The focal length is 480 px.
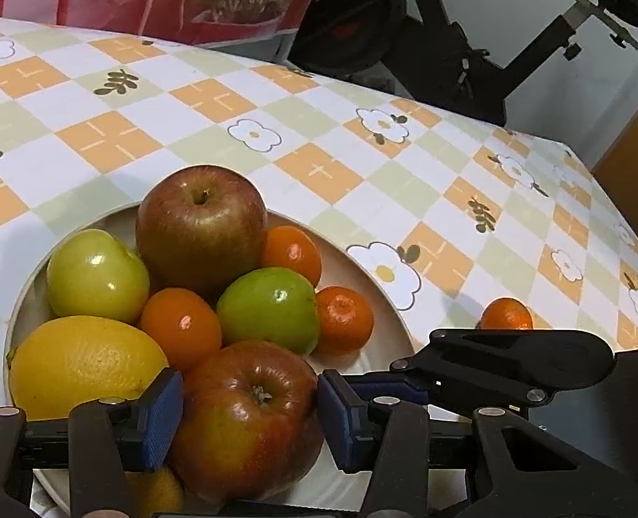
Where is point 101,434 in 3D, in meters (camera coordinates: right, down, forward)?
(-0.041, 0.034, 0.082)

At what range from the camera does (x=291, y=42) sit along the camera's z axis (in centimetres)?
136.4

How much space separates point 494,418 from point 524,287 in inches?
12.38

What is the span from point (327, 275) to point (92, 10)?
2.430 feet

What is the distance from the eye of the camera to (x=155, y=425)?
0.349 ft

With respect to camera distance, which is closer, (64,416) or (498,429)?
(498,429)

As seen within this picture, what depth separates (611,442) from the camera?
0.132 m

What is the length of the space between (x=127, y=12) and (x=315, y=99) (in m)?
0.573

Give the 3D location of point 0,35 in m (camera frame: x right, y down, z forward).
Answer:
(-0.285, -0.212, 0.340)

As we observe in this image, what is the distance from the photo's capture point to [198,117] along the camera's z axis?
35.7cm

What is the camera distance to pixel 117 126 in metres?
0.315

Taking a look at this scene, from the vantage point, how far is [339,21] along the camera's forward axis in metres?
1.334

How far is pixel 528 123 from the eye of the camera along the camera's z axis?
1467mm

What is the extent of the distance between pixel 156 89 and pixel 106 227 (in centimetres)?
18.7

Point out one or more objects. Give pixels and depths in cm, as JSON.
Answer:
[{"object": "plate", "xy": [384, 346], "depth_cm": 25.7}, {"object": "lemon", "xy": [83, 366], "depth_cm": 14.3}, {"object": "small tangerine", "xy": [345, 321], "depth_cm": 24.1}, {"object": "green fruit", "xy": [267, 308], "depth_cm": 20.6}, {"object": "red apple", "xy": [248, 424], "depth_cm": 14.0}]

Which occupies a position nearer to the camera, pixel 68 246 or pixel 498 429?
pixel 498 429

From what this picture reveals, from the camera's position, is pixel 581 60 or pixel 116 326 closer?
pixel 116 326

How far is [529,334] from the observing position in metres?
0.200
